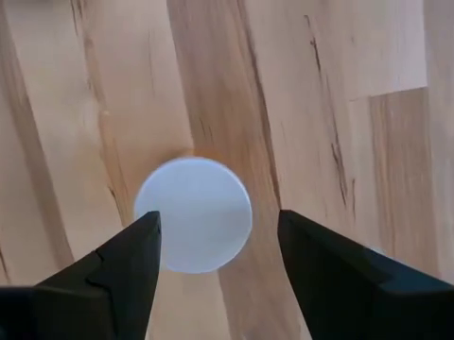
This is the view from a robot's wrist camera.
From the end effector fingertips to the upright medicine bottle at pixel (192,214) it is 1.2 cm.
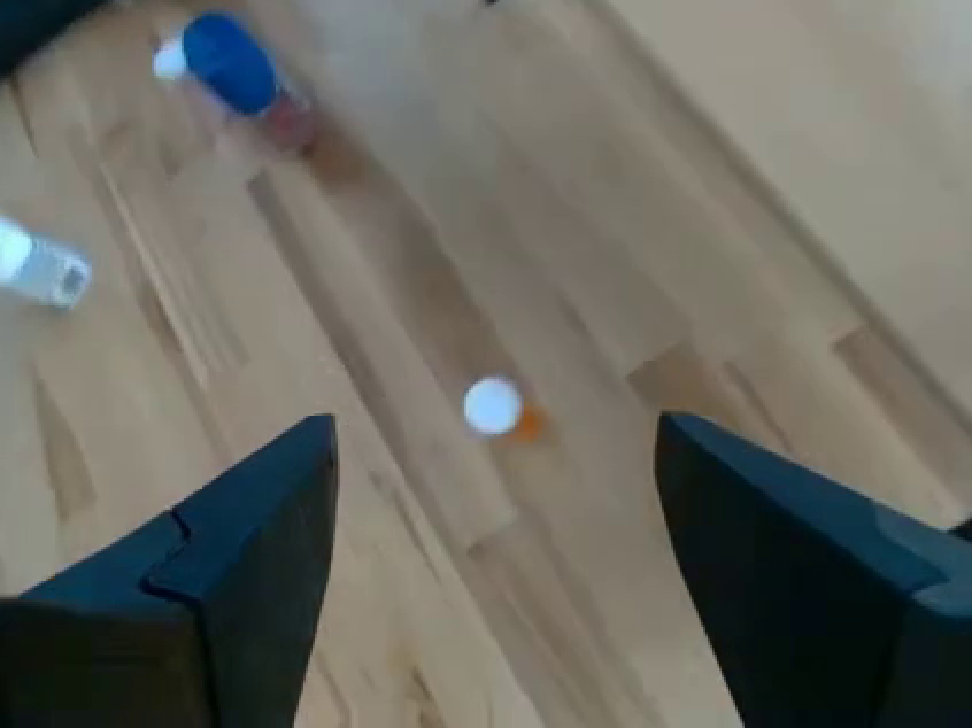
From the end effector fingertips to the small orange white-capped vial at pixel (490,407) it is 24.9 cm.
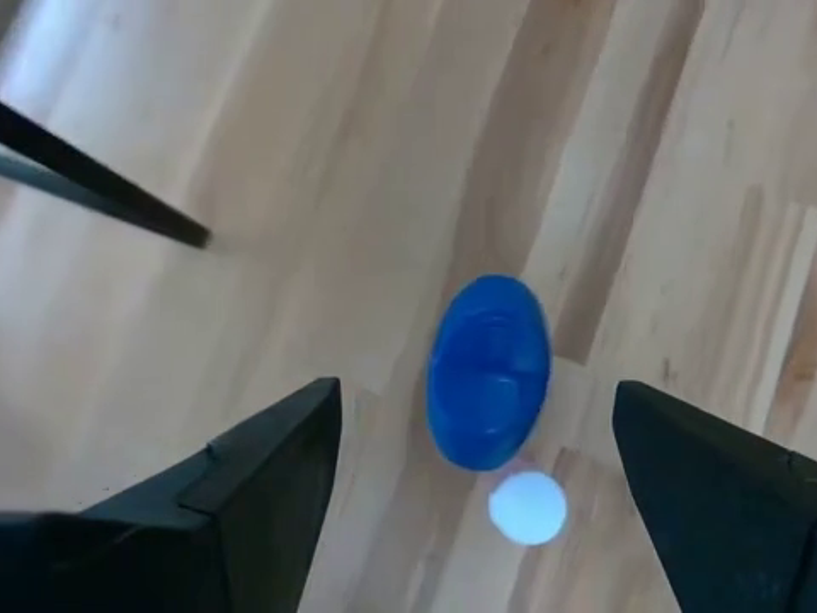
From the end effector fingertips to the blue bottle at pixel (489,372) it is 7.3 cm.
